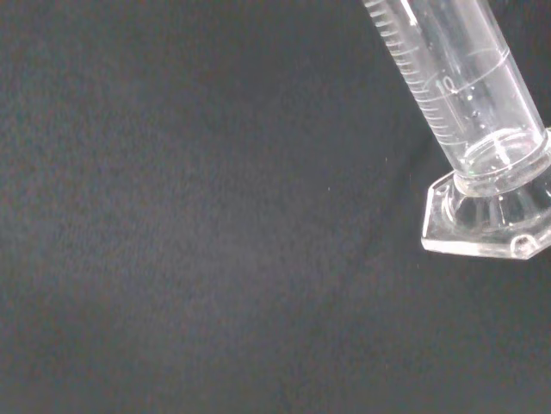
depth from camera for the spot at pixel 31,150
I'd say 30.1 centimeters.
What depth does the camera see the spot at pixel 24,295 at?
32.6 centimeters, roughly.
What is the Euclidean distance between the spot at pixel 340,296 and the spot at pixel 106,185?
About 16.4 centimeters, straight-line.
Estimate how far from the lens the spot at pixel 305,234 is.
Roughly 33.4 centimeters from the viewpoint.
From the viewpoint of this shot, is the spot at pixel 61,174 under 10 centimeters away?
Nope.
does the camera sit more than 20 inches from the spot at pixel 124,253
Nope.
